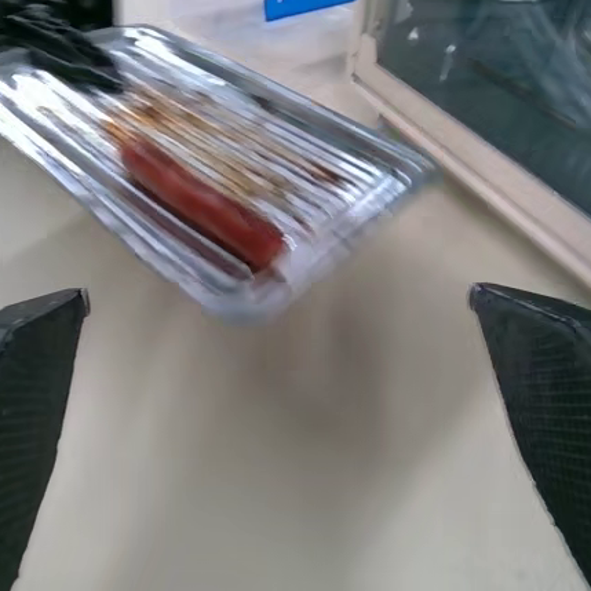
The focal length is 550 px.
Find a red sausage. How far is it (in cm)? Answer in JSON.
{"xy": [234, 226], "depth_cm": 18.7}
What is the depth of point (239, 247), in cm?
18.4
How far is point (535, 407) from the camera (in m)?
0.08
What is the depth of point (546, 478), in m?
0.08
